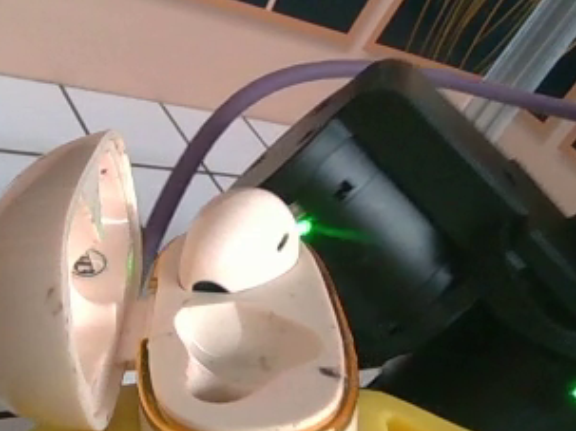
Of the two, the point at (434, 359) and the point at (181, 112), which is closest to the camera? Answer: The point at (434, 359)
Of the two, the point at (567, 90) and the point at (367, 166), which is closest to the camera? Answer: The point at (367, 166)
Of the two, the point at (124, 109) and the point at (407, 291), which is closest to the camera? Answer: The point at (407, 291)
